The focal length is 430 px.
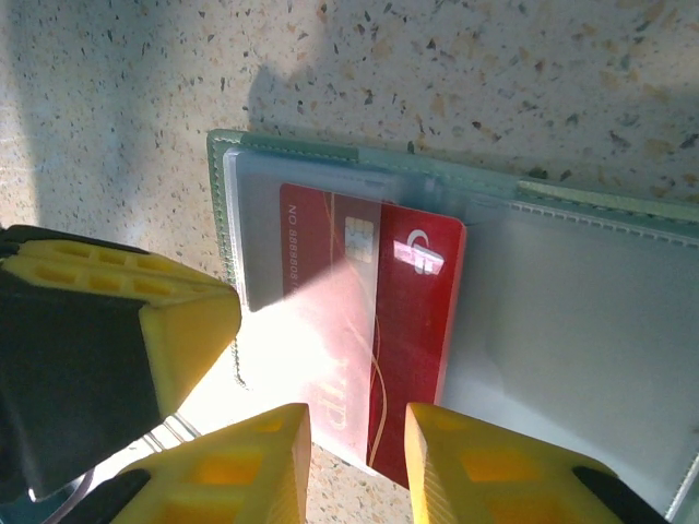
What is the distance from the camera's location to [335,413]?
0.455 ft

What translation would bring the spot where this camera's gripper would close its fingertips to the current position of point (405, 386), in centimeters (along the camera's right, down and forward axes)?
(1.3, -0.2, 2.1)

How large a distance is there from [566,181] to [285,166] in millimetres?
73

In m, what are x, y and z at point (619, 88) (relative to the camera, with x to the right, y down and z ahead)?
(0.048, -0.032, 0.076)

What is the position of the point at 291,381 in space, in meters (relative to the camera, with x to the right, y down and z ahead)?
(-0.022, 0.041, 0.154)

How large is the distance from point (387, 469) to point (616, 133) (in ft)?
0.355

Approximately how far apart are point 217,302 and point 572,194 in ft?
0.324

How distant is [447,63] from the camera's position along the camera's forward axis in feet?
0.307

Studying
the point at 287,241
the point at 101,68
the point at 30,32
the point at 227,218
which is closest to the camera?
the point at 287,241

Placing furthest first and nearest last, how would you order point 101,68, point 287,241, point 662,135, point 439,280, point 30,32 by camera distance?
point 30,32 > point 101,68 > point 287,241 > point 439,280 > point 662,135

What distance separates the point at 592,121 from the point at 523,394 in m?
0.061

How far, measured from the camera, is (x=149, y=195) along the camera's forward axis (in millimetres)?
192

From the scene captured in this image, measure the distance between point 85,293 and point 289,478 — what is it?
0.073 meters

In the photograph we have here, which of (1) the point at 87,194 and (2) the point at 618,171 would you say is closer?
(2) the point at 618,171

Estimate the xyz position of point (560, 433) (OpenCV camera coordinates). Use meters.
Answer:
(0.048, 0.038, 0.097)

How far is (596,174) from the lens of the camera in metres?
0.083

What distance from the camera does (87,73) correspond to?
0.634 ft

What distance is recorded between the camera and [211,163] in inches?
6.16

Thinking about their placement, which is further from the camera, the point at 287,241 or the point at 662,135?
the point at 287,241

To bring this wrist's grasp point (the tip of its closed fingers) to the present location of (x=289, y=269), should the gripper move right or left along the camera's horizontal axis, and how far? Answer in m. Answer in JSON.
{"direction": "left", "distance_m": 0.020}

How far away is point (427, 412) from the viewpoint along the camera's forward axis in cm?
8.3

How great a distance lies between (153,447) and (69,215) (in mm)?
163

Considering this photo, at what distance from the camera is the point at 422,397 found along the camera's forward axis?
11.3cm

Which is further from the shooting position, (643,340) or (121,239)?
(121,239)

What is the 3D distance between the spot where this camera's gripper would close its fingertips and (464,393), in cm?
3.3

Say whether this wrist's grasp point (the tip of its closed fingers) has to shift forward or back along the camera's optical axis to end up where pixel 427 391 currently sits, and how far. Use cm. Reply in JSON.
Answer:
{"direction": "forward", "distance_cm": 1.8}

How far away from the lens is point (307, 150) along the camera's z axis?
4.94 inches
